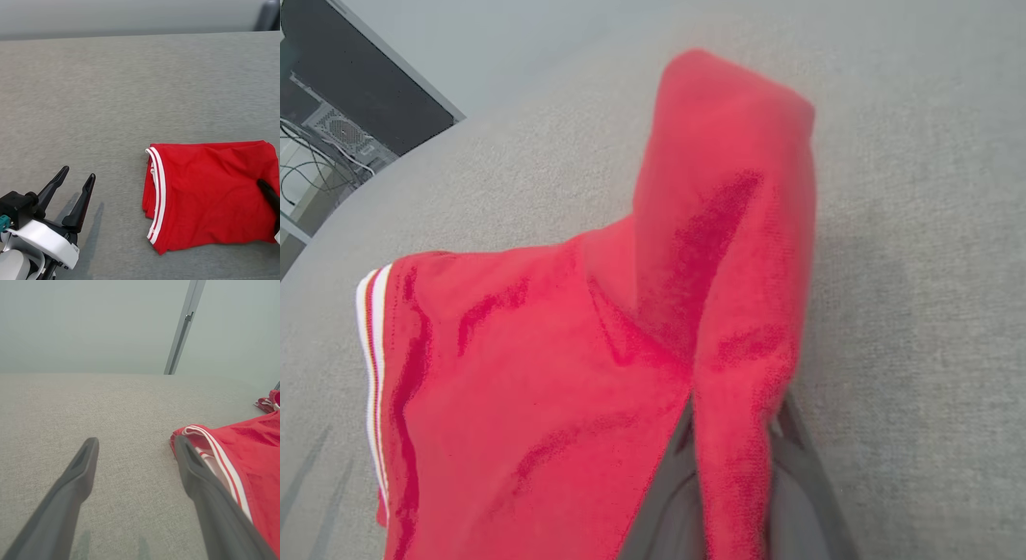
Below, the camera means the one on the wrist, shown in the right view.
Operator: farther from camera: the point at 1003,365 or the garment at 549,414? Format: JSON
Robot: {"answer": "garment at 549,414"}
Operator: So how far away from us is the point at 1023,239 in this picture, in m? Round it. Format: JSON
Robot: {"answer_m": 0.11}
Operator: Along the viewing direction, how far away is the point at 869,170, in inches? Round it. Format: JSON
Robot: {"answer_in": 6}
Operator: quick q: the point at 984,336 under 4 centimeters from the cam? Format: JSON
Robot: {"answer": false}
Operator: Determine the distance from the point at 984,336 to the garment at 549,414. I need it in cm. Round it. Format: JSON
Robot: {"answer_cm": 13}
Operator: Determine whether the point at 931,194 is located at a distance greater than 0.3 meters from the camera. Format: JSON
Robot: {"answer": false}
